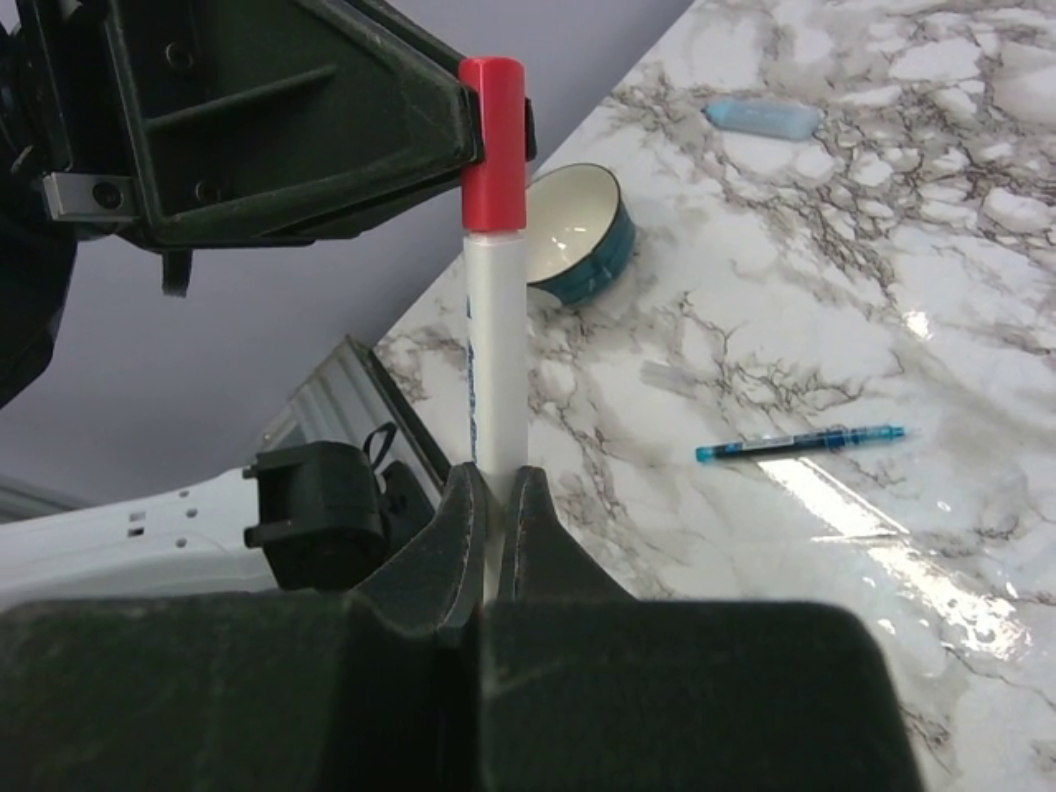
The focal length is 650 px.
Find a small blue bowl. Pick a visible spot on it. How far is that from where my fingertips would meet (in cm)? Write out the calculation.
Where the fingertips would meet: pixel (505, 485), depth ≈ 14.9 cm
Small blue bowl: pixel (581, 230), depth ≈ 51.2 cm
Forward = object depth - fingertip depth = 51.2 - 14.9 = 36.3 cm
Right of the fingertips ≈ 4.5 cm
Down from the fingertips ≈ -15.3 cm
Straight-line distance = sqrt(forward^2 + right^2 + down^2) = sqrt(36.3^2 + 4.5^2 + (-15.3)^2) = 39.6 cm
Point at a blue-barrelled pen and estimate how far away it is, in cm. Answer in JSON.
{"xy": [834, 438], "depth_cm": 36.6}
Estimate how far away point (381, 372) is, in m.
0.633
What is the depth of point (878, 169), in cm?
43.5
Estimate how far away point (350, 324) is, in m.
0.681
